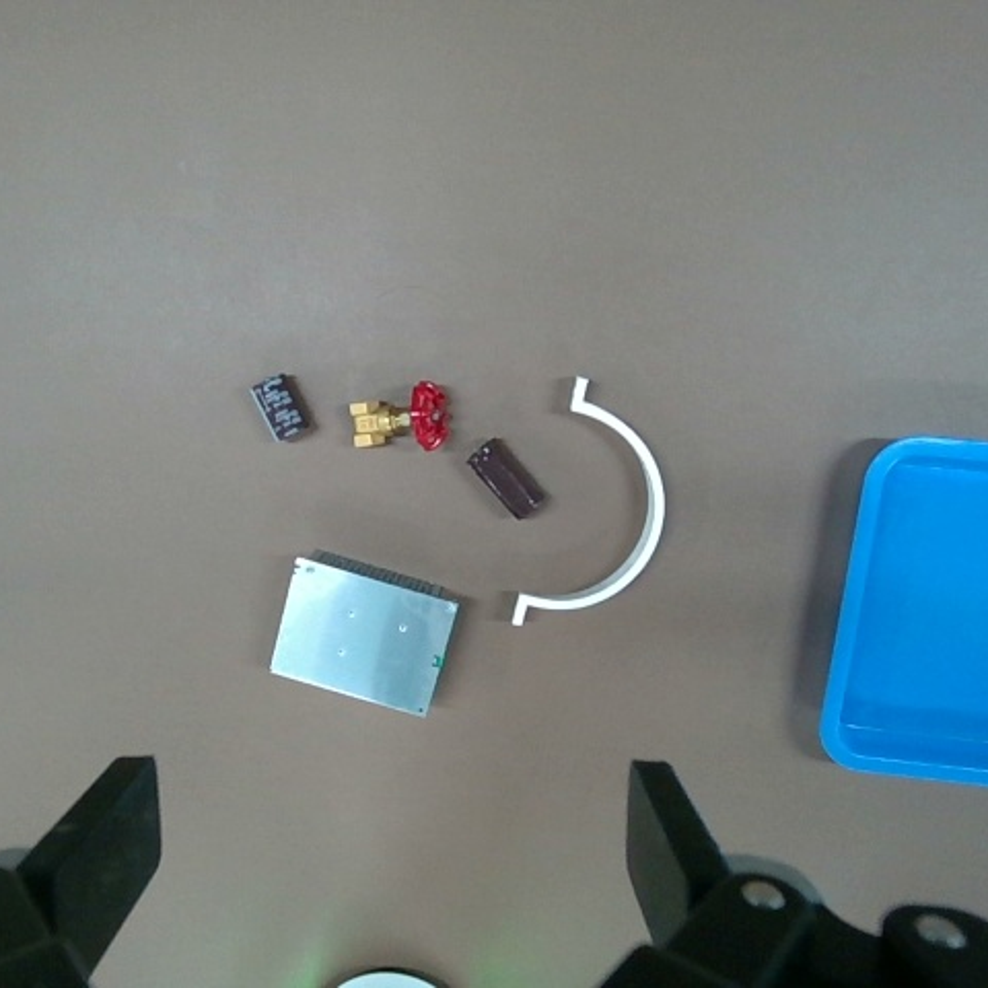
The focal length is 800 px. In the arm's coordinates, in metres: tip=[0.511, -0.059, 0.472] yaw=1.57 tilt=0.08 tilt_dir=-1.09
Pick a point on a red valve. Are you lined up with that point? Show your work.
Red valve: at (429, 420)
Spot straight below the gripper: (474, 504)
Gap right in the image ~ -0.031 m
Gap up in the image ~ 0.069 m
Image right, in the arm's axes = (cos(yaw), sin(yaw)) = (cos(1.57), sin(1.57)) = (0.001, 1.000)
Image up, in the arm's axes = (-sin(yaw), cos(yaw)) = (-1.000, 0.001)
Move = gap right * image right + gap up * image up = -0.031 * (0.001, 1.000) + 0.069 * (-1.000, 0.001) = (-0.069, -0.031) m
Target = tip + move = (0.511, -0.059) + (-0.069, -0.031) = (0.442, -0.090) m
Distance to move = sqrt((-0.069)**2 + (-0.031)**2) = 0.076 m
Lined up (within 0.02 m)? 0.076 >= 0.02, so no
